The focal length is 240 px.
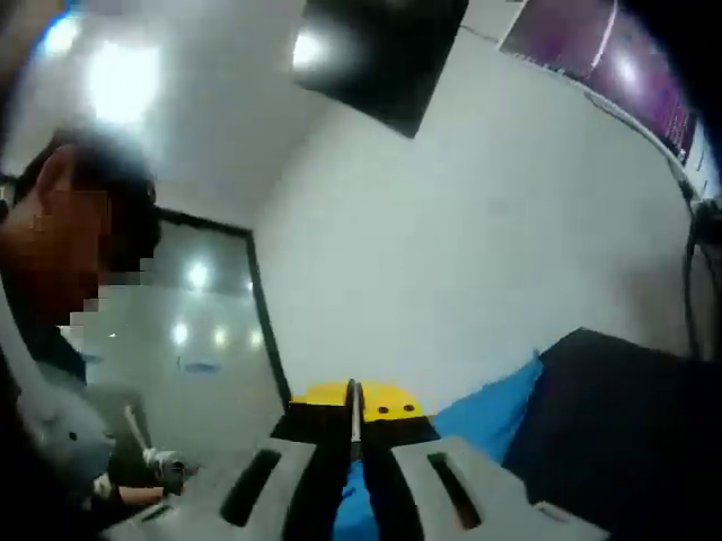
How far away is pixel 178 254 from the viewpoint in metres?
1.165

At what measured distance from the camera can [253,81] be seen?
2.868 feet

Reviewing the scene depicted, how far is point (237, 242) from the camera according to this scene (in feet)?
5.398

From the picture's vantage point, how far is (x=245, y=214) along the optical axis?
1626 mm

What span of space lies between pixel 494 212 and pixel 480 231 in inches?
3.20

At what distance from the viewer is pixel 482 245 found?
26.38 inches

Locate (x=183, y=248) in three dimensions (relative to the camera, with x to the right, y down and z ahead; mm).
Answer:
(-1138, -136, 1214)

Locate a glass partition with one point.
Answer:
(192,339)

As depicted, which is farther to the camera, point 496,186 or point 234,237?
point 234,237

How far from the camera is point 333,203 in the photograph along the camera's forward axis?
1.102 meters

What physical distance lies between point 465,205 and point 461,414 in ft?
2.055

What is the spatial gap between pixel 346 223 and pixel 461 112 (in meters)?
0.699

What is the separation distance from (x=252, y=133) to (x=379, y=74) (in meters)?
1.269

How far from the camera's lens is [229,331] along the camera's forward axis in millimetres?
1156

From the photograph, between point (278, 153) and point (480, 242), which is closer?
point (480, 242)

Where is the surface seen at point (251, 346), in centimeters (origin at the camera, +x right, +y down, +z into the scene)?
(-62.7, 44.1, 120.9)

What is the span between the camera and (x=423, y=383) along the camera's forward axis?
71.4cm
